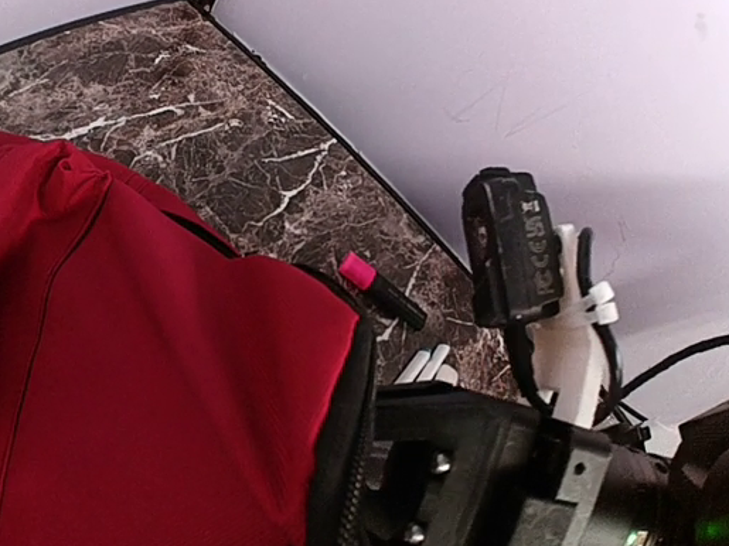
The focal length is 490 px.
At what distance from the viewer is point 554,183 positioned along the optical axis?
54.6cm

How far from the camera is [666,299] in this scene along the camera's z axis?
1.764 feet

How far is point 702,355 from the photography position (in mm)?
541

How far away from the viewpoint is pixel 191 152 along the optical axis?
44.7cm

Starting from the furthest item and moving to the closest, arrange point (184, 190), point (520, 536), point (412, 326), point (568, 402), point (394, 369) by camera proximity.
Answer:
point (412, 326) → point (394, 369) → point (184, 190) → point (568, 402) → point (520, 536)

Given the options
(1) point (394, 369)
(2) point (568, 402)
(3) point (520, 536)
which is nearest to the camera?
(3) point (520, 536)

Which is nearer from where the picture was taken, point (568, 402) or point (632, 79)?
point (568, 402)

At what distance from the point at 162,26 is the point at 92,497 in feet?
1.824

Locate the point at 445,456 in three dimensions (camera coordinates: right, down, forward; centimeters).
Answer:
(2.2, 4.8, 12.1)

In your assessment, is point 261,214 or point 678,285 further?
point 678,285

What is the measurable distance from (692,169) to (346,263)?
0.398m

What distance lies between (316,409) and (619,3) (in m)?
0.506

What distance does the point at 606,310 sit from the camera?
0.144 meters

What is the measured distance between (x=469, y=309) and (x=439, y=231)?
5.59 inches

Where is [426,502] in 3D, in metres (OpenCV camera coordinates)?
(0.018, 0.061, 0.119)

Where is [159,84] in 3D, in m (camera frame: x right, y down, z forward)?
(-0.217, -0.206, 0.464)

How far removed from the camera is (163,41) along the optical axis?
1.638 ft

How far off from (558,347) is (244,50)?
56.7 centimetres

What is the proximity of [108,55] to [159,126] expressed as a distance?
12.0cm

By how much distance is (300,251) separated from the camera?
464 mm

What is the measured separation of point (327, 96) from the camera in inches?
25.05

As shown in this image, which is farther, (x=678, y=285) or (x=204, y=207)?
(x=678, y=285)

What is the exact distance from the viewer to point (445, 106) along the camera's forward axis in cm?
56.5
